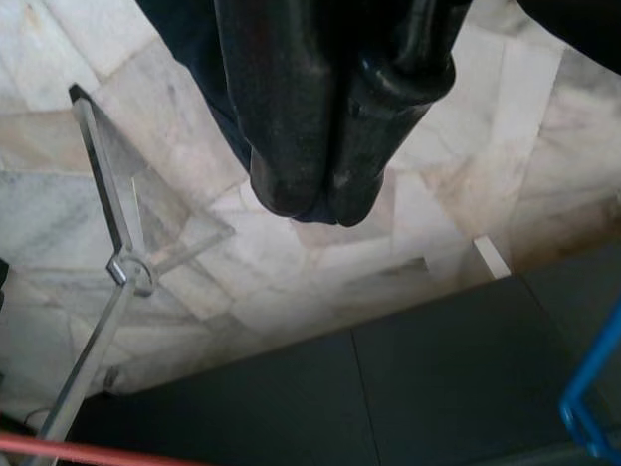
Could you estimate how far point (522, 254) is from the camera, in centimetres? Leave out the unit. 96.4
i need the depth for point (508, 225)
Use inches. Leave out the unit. 35.7
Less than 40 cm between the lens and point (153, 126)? No.
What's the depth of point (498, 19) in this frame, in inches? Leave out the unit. 26.3
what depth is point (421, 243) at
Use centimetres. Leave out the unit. 92.3
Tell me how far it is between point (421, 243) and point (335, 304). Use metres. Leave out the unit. 0.279
